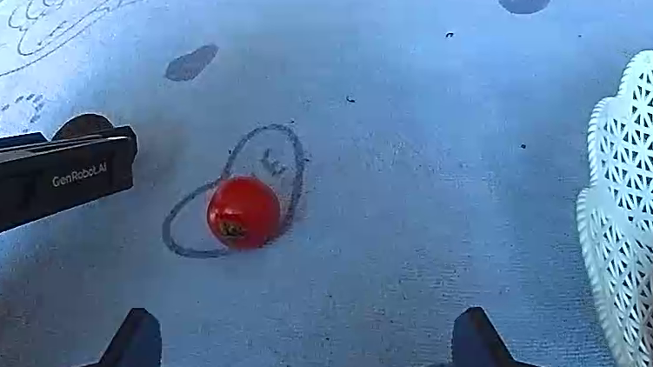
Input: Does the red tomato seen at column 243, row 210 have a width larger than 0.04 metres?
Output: no
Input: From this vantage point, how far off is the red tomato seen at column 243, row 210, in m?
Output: Its depth is about 0.203 metres.
